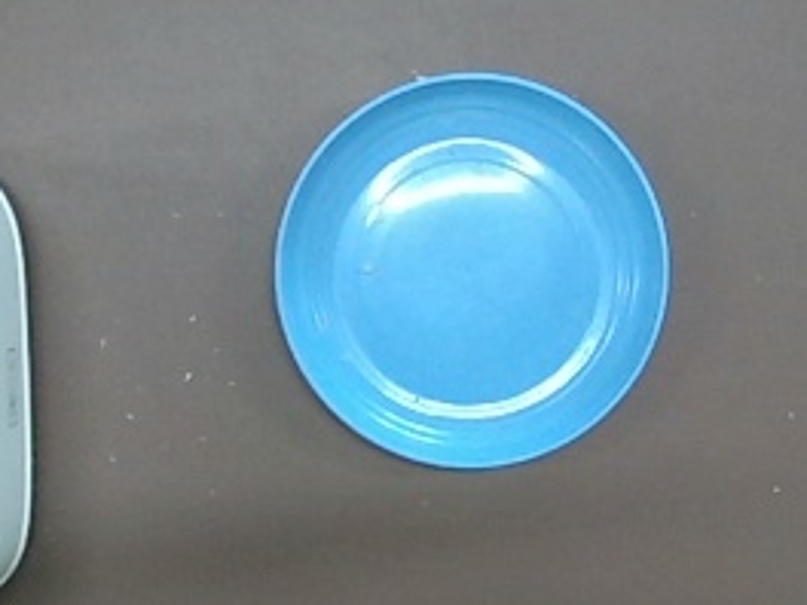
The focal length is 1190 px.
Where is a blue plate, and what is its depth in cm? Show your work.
Position in the image: (469, 239)
Edge pixels: (276, 270), (667, 270)
Size in the image = 667 - 276 = 391 px
True size ≈ 19.7 cm
Distance from the camera = focal length · true size / size in the image = 1190 · 19.7 / 391 = 60.0 cm
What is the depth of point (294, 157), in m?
0.609
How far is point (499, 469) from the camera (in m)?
0.632
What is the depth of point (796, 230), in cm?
62.7
